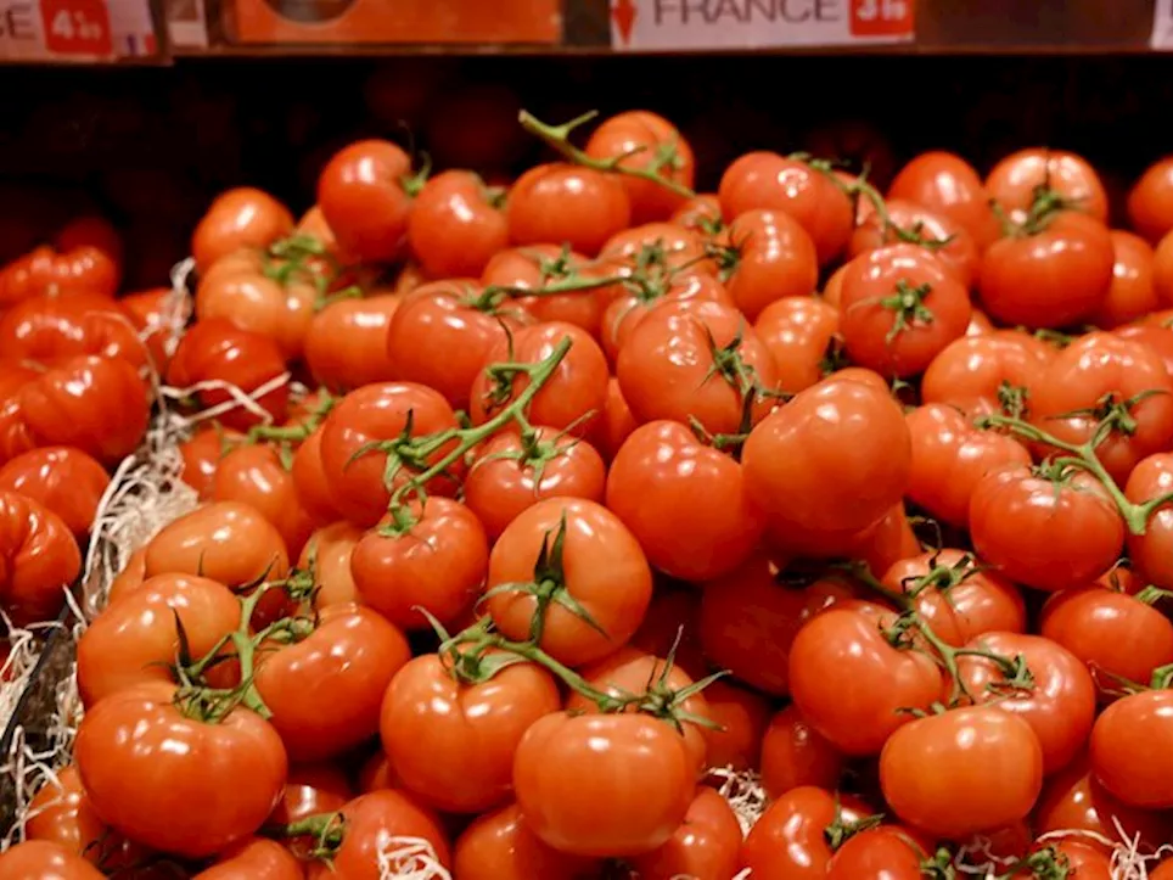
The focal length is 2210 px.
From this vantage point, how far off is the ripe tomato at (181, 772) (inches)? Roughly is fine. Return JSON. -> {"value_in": 29}
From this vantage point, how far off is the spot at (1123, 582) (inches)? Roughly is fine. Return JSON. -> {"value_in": 33}
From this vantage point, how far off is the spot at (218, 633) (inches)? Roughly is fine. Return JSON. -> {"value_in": 32}
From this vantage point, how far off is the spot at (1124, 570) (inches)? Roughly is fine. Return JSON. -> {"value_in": 33}
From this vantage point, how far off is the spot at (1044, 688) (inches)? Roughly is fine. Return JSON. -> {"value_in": 31}
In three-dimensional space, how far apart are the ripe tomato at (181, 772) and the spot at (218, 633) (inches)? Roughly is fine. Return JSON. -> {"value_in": 4}
